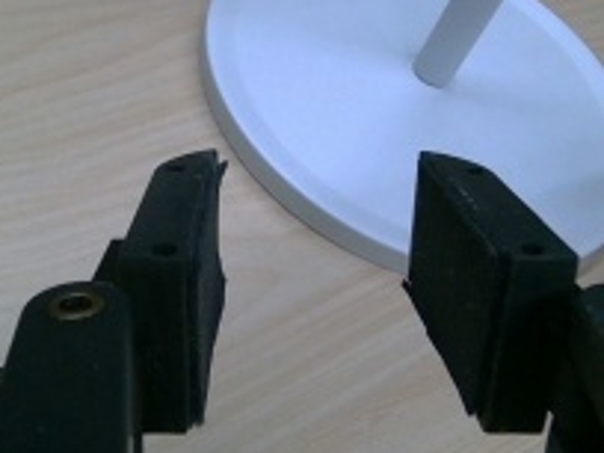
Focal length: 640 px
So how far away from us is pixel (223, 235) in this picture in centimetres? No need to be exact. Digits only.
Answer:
23
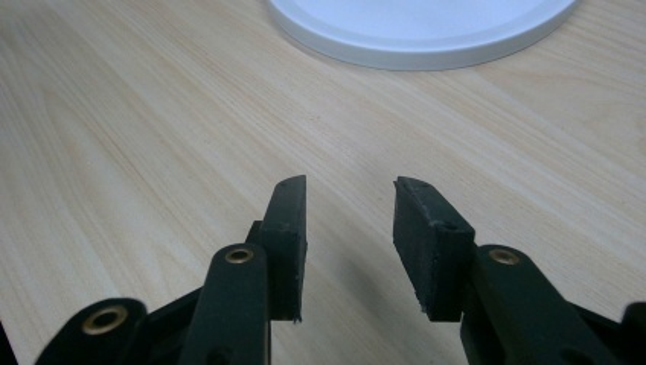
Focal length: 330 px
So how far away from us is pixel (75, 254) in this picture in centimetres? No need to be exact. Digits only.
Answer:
15
